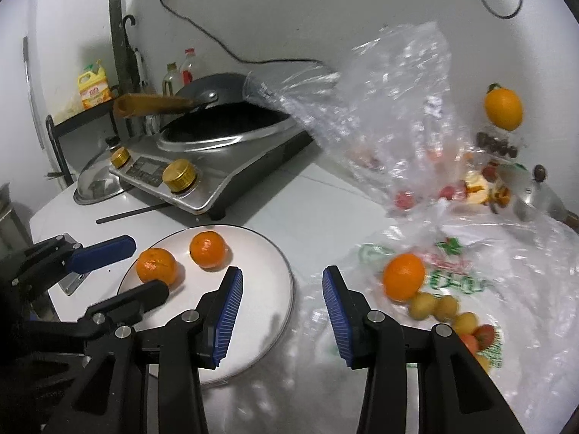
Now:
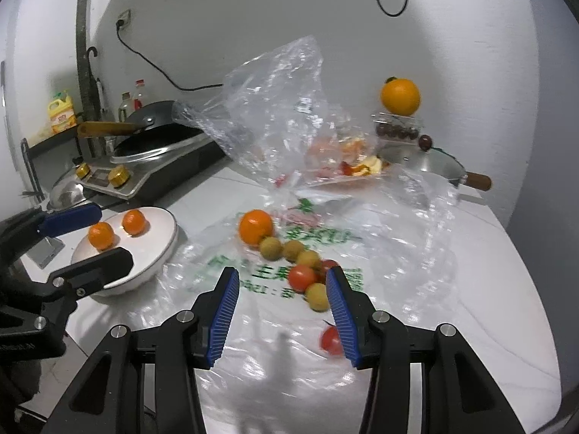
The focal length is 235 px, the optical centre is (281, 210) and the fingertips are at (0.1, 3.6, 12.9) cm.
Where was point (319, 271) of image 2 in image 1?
[480, 339]
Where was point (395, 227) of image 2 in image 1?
[528, 278]
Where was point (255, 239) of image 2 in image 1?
[406, 294]
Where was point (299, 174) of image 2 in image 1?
[445, 203]
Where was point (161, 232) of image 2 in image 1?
[264, 272]
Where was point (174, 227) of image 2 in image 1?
[286, 268]
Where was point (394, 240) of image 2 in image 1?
[529, 294]
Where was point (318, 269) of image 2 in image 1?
[479, 336]
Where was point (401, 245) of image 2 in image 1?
[535, 303]
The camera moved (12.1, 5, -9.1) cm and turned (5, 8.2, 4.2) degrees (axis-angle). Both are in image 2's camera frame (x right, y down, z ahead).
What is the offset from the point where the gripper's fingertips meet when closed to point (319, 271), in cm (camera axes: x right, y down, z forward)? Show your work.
Same point in image 1: (480, 339)
Lens distortion: too large to triangulate
Depth: about 22.3 cm
Right of the camera: about 3.7 cm
Down from the camera: about 6.0 cm
Offset = (right, down, depth) - fingertips = (3.7, 6.0, 22.3) - (0.1, 3.6, 12.9) = (3.6, 2.4, 9.4) cm
Between the fingers? no
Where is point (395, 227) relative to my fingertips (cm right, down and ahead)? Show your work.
Same point in image 1: (528, 278)
Lens distortion: too large to triangulate
Depth: about 24.2 cm
Right of the camera: about 12.8 cm
Down from the camera: about 1.9 cm
Offset = (right, down, depth) - fingertips = (12.8, 1.9, 24.2) - (0.1, 3.6, 12.9) = (12.7, -1.7, 11.3) cm
Between the fingers? no
